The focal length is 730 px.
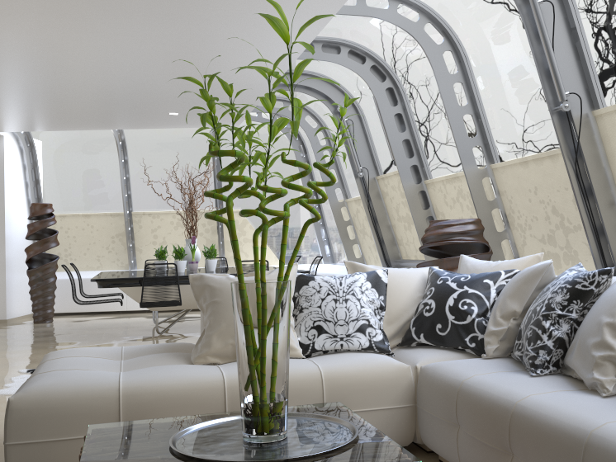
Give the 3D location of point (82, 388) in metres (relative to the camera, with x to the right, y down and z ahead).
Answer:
(-0.98, 0.69, 3.26)

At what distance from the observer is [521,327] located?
130 inches

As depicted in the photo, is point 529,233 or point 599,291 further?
point 529,233

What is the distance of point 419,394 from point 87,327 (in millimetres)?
7900

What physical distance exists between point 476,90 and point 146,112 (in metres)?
5.04

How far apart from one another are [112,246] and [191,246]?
3447 mm

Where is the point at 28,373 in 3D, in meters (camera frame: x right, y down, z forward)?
(-2.46, 1.25, 6.61)

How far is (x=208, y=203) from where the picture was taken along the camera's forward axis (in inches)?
502

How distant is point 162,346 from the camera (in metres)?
4.33

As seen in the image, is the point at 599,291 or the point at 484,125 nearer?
the point at 599,291

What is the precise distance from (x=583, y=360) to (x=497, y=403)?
0.37 metres

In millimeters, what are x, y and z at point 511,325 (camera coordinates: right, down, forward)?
(963, 447, 3425)

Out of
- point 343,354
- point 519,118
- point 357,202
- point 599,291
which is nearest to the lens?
point 599,291

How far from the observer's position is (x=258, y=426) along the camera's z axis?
238 centimetres

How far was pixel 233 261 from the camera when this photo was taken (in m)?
13.0

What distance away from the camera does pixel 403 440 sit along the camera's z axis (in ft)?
11.7

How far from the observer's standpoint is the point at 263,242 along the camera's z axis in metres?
2.35

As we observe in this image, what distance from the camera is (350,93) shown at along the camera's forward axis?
927cm

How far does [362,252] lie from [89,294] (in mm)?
4789

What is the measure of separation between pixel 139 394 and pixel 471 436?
1441 millimetres

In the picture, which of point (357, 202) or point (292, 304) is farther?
point (357, 202)

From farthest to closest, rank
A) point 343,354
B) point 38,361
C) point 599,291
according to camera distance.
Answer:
1. point 38,361
2. point 343,354
3. point 599,291

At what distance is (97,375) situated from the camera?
11.2ft
